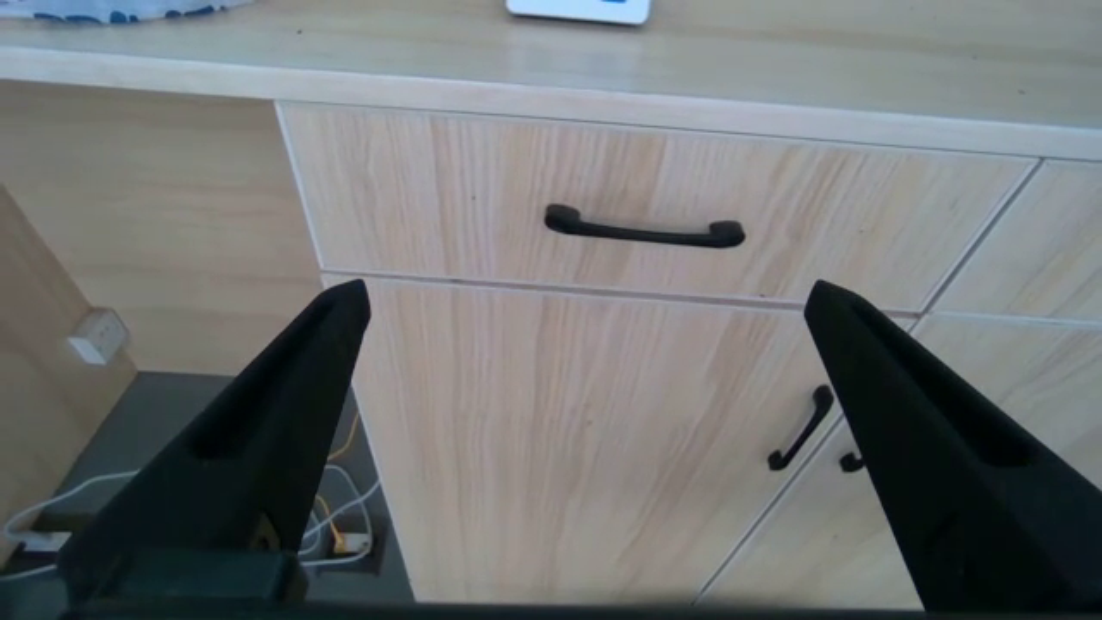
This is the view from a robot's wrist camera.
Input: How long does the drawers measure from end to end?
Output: Roughly 44.8 centimetres.
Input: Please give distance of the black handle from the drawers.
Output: Somewhere around 8.9 centimetres.
